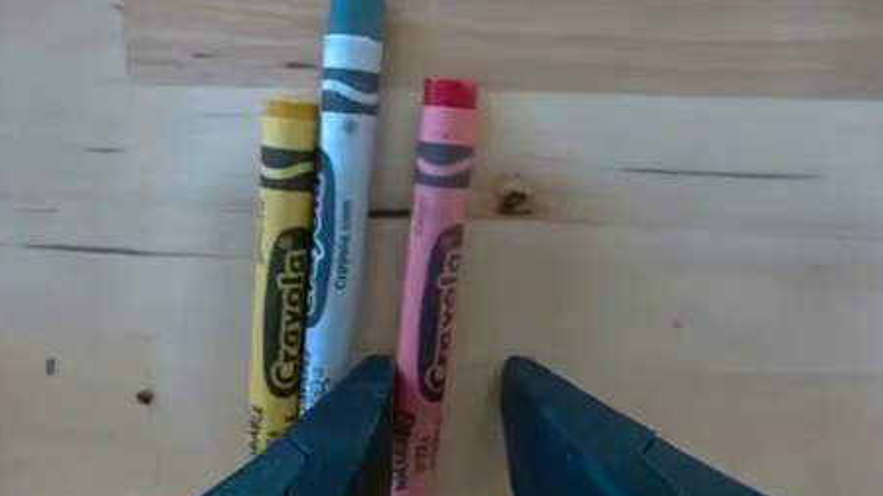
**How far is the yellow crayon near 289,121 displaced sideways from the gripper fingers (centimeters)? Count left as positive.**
2.7

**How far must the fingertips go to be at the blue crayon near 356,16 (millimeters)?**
62

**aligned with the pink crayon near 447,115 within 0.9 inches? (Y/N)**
N

